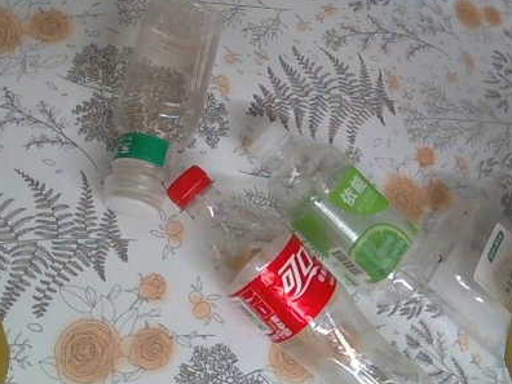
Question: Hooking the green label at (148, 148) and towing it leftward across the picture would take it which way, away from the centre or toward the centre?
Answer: away from the centre

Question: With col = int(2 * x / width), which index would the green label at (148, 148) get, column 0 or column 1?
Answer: column 0

